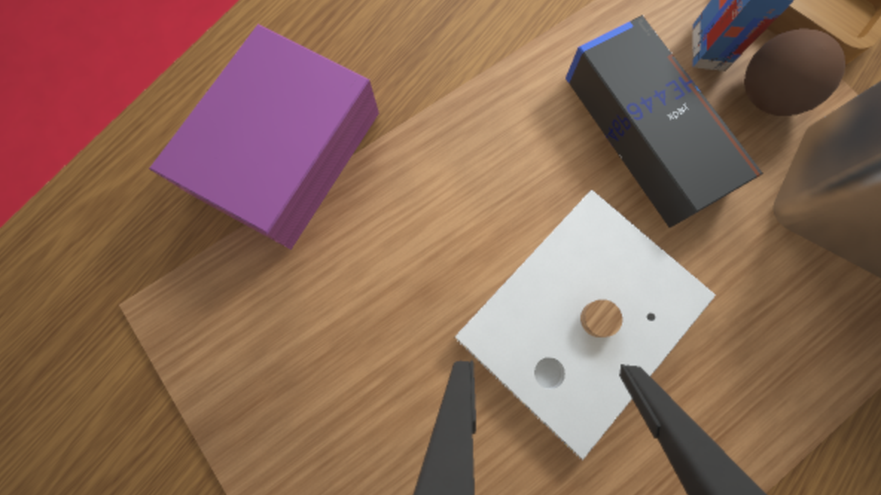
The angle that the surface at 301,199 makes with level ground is 90°.
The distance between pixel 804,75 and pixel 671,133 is 7.0 centimeters.
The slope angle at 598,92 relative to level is 90°.
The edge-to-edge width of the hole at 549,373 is 1.4 centimeters.
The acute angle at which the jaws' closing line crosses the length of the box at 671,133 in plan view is 59°.
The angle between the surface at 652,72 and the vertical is 90°.
